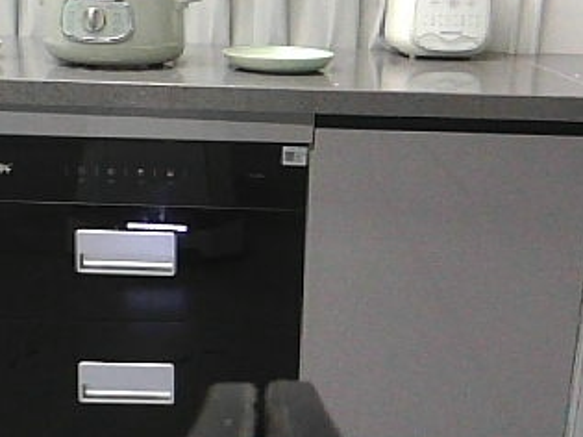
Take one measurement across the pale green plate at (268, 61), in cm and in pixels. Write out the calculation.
Actual size ≈ 17.6 cm
Edges: (228, 61), (330, 61)
Size in the image = 330 - 228 = 102 px
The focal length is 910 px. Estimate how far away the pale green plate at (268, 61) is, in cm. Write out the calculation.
Distance = focal length × actual size / size in the image = 910 × 17.6 / 102 = 157.0 cm
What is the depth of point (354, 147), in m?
1.46
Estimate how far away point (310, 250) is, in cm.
146.4
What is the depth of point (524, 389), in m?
1.55
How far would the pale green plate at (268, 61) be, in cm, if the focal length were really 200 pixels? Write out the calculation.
Distance = focal length × actual size / size in the image = 200 × 17.6 / 102 = 34.5 cm
